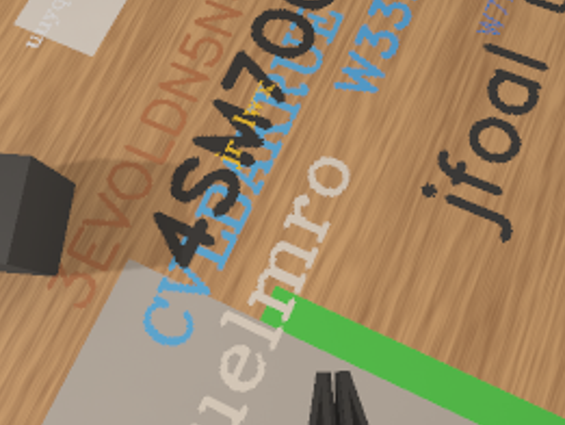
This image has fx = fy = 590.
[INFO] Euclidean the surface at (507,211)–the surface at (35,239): 16.6 centimeters
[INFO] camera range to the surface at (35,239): 20.2 centimeters
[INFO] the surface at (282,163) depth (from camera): 22.3 centimeters
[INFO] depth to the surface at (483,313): 20.6 centimeters
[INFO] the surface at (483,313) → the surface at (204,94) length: 13.3 centimeters
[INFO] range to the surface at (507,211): 21.3 centimeters
